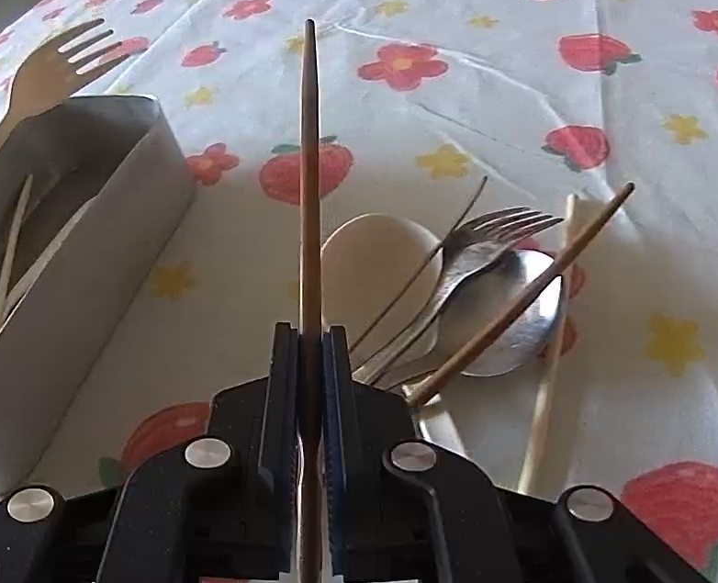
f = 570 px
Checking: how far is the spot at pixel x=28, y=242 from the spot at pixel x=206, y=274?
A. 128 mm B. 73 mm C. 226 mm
A.
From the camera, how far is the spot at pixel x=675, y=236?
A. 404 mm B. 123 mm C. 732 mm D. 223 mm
D.
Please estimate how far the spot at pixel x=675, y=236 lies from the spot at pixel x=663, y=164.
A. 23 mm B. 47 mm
B.
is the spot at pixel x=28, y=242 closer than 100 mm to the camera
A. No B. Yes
A.
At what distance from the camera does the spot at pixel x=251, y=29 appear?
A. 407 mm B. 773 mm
A.
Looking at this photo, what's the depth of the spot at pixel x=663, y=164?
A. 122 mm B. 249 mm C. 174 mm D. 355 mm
B.
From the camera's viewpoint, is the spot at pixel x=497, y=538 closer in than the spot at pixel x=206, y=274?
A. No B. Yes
B.
